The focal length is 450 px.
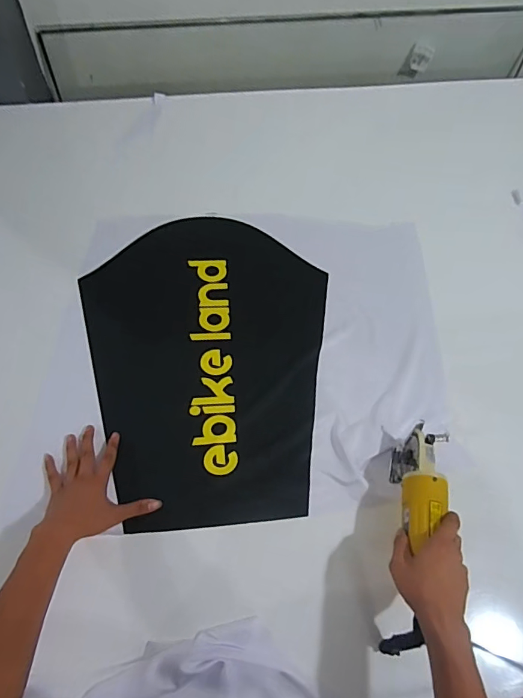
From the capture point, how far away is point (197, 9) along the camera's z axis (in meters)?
1.259

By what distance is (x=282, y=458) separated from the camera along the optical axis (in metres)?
0.676

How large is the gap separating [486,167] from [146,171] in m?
0.760

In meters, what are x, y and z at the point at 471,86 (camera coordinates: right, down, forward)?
(0.526, -0.634, 1.249)

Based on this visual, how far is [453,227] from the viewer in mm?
1051

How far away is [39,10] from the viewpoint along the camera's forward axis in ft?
3.643

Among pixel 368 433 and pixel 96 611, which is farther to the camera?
pixel 368 433

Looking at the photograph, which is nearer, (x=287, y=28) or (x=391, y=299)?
(x=391, y=299)

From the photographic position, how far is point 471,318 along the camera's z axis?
40.54 inches

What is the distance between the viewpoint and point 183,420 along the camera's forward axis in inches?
27.62

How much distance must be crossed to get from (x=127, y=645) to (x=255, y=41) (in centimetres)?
139.8

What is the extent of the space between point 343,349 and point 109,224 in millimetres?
512

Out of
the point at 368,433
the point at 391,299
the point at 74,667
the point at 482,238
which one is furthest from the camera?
the point at 482,238

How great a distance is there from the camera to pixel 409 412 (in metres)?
0.730

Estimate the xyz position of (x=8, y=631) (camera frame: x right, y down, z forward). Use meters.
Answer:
(-0.264, 0.296, 0.430)

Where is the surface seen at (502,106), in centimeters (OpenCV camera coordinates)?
(59.6, -57.9, 122.4)

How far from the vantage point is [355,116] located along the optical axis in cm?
110.9

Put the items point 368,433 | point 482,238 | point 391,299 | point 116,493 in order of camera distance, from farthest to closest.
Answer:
1. point 482,238
2. point 391,299
3. point 368,433
4. point 116,493

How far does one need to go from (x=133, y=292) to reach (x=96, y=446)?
282 mm

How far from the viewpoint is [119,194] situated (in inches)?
43.11

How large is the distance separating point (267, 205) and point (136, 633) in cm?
97.7

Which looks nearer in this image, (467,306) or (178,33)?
(467,306)

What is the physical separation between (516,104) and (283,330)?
92.8 cm
